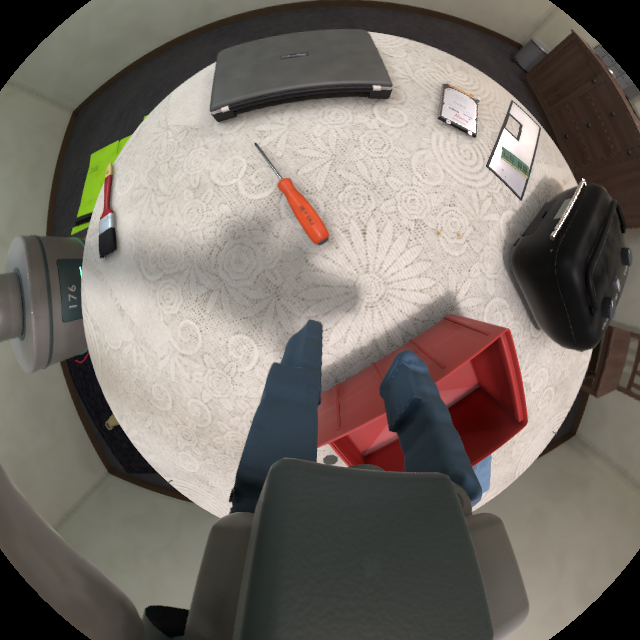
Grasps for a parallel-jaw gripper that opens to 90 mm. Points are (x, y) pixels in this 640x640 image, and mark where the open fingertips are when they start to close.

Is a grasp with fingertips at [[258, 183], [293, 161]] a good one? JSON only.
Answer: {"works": false, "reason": "misses"}

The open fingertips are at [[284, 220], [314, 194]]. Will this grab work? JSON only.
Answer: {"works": true}

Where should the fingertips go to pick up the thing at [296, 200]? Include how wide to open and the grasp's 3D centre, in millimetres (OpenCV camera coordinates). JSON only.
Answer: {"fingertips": [[288, 221], [318, 203]], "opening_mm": 45, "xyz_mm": [-21, -137, 281]}

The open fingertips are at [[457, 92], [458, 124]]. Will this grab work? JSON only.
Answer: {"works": false, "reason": "too_narrow"}

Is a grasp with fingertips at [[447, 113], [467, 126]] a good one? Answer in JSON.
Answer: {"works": false, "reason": "too_narrow"}

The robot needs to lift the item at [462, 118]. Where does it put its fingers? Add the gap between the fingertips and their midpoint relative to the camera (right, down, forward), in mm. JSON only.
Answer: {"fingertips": [[434, 96], [480, 120]], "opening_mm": 90, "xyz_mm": [234, -358, 235]}

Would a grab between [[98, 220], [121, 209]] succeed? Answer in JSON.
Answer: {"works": true}

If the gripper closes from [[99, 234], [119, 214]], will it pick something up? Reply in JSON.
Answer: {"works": true}

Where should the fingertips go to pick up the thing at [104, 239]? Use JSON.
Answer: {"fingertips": [[97, 228], [122, 215]]}

